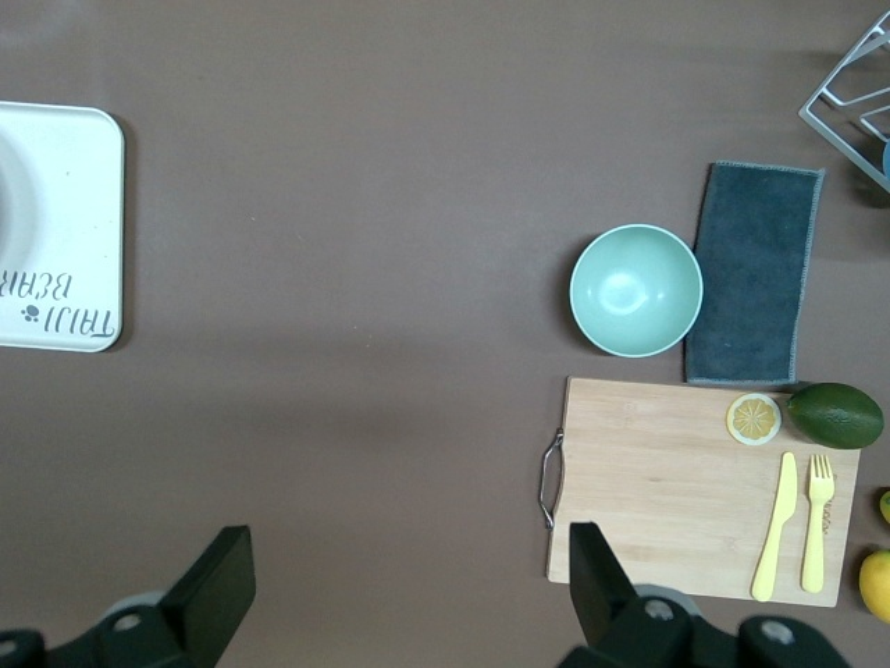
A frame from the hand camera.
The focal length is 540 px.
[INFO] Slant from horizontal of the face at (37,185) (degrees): 0
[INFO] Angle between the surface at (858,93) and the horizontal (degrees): 4
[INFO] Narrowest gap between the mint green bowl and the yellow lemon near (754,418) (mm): 106
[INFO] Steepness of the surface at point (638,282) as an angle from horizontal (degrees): 13
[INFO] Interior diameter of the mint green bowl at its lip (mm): 122
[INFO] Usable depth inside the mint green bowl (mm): 35
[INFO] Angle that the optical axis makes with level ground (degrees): 85
